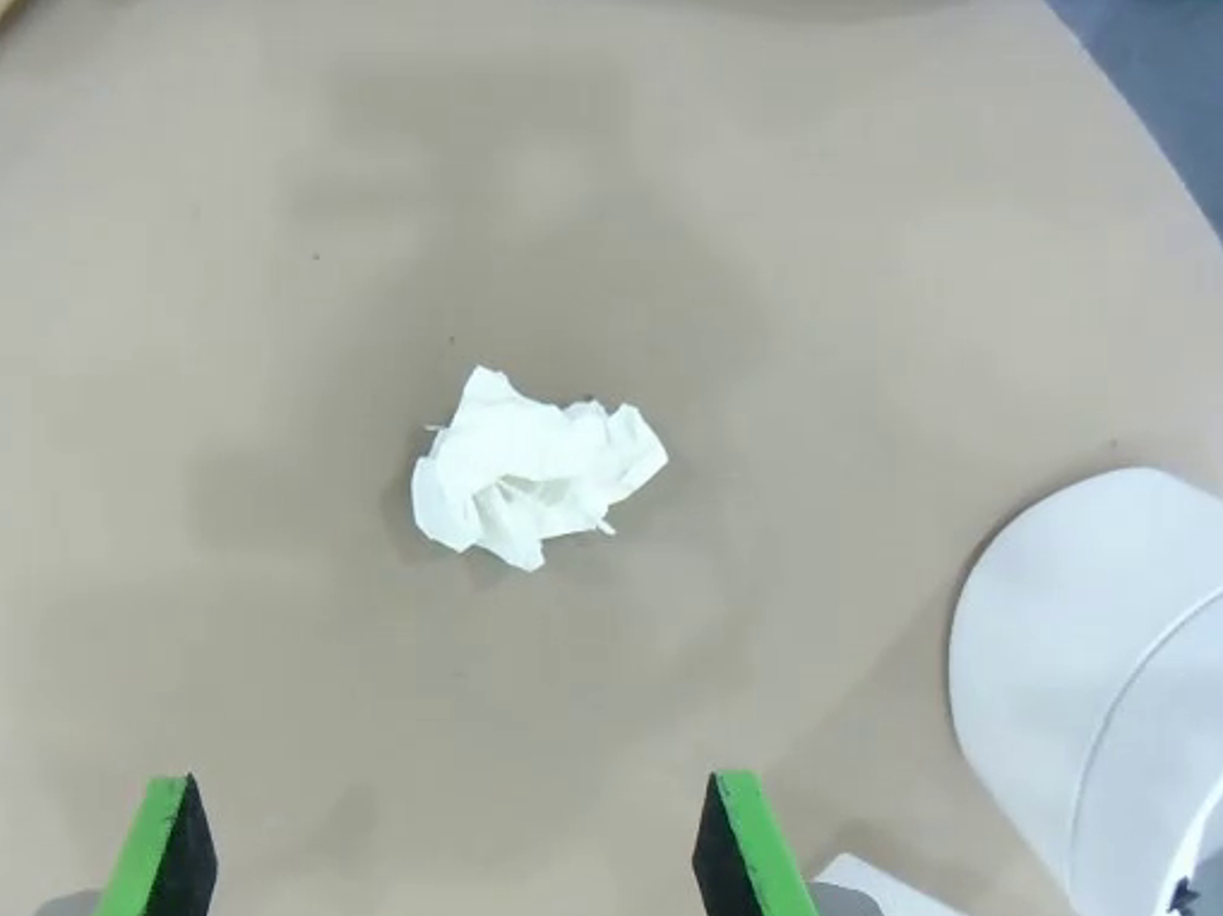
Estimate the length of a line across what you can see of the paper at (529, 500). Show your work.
Real span ≈ 4.8 cm
Opposite edges: (511, 567), (557, 407)
Span in the image = √((557 - 511)² + (567 - 407)²) = 166 px
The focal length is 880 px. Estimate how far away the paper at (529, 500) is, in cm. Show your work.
Depth = focal length × real span / span in the image = 880 × 4.8 / 166 = 25.4 cm
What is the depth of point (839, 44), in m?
0.21
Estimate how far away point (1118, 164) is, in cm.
22.5
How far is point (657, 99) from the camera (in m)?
0.22
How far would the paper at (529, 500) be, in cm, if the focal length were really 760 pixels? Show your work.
Depth = focal length × real span / span in the image = 760 × 4.8 / 166 = 22.0 cm
